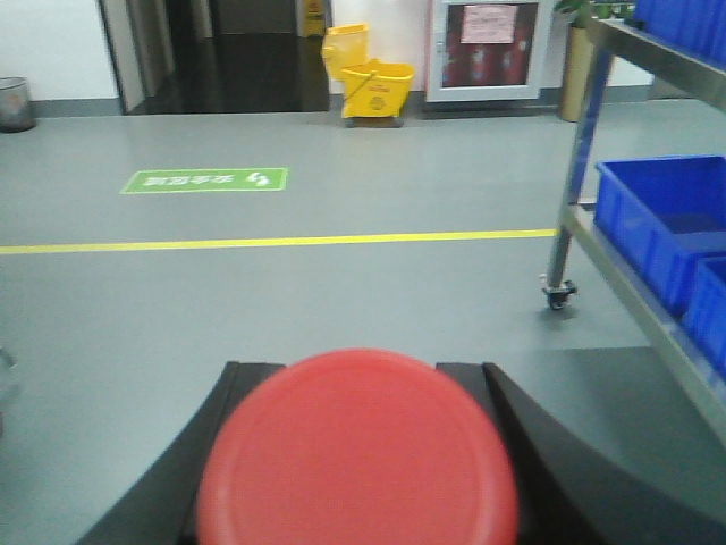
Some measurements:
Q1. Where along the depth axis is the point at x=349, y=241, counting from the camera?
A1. 2.21m

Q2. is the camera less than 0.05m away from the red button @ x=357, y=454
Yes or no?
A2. no

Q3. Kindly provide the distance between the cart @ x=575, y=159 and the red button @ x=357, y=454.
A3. 1.58m

